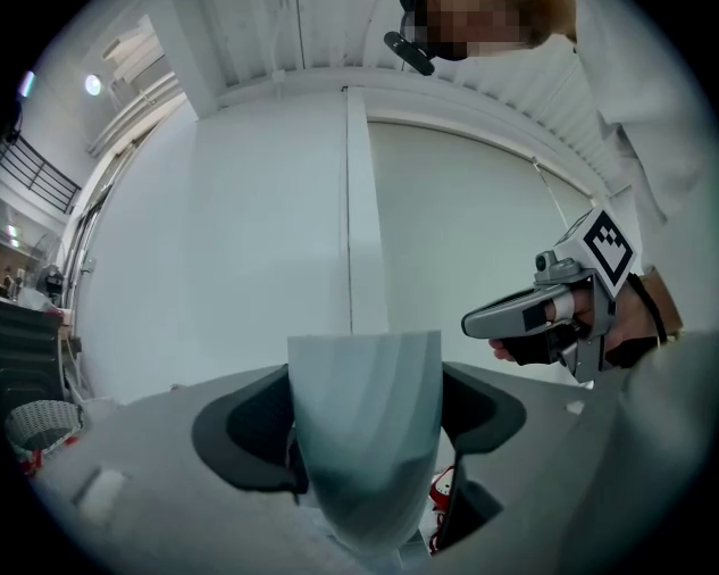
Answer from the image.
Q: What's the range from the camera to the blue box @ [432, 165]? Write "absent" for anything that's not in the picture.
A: absent
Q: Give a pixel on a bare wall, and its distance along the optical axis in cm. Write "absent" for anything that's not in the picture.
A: [245, 257], 47.4 cm
